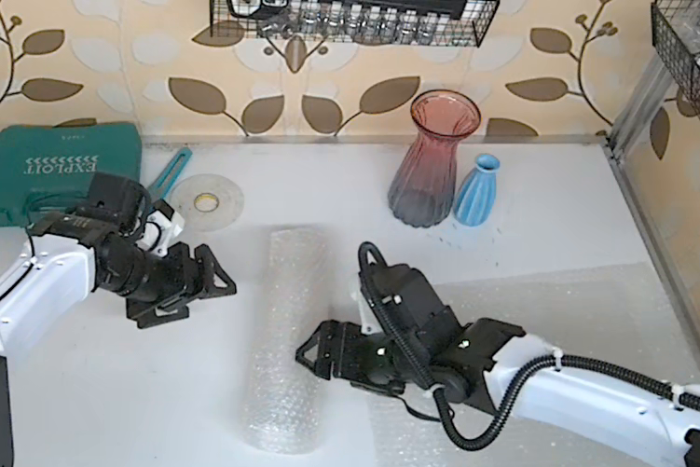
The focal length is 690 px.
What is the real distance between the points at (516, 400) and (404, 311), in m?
0.14
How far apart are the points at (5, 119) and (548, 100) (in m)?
0.96
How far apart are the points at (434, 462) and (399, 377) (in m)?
0.20
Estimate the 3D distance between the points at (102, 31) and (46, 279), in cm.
61.2
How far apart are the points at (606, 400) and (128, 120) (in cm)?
92.1
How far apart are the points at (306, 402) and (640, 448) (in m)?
0.41
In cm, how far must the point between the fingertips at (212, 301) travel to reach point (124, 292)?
14.7
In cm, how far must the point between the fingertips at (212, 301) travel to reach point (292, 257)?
14.8
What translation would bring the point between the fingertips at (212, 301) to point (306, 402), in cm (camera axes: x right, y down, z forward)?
11.7, 12.0, -3.3
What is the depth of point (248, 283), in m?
1.03
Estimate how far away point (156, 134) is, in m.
1.26
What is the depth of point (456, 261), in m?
1.09
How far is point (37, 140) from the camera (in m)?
1.17
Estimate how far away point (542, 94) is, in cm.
119.0
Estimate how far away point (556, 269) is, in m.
1.06
